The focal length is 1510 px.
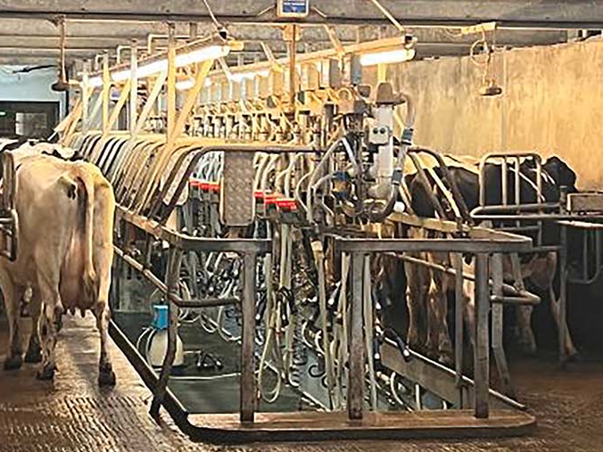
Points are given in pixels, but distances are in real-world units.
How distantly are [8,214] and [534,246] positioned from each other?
3.30 m

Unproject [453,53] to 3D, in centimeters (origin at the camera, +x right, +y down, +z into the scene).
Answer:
(141, -161, 1397)

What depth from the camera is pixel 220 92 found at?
50.9 feet

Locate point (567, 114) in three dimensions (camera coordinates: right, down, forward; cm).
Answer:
(187, -78, 1056)

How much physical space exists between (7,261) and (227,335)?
3.53m

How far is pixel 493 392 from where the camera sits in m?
7.66

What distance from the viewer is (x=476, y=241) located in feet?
22.3

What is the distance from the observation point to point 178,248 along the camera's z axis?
7212 millimetres

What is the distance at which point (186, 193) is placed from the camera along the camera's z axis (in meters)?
10.3

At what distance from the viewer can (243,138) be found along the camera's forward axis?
12165 mm

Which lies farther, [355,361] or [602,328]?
[602,328]

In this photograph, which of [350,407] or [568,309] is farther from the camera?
[568,309]

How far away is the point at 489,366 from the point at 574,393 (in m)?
0.69

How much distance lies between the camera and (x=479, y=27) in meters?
9.40

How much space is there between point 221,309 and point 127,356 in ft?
10.2

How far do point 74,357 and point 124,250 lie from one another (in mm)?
1852

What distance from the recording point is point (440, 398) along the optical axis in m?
8.52

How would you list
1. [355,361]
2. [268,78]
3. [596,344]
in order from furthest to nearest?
[268,78] → [596,344] → [355,361]

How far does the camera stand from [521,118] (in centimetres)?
1153

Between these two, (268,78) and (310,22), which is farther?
(268,78)

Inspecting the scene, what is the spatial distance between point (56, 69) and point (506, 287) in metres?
16.7

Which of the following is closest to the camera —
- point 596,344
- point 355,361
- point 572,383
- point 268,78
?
point 355,361

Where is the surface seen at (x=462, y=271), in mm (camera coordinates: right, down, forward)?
(831, 235, 7768)
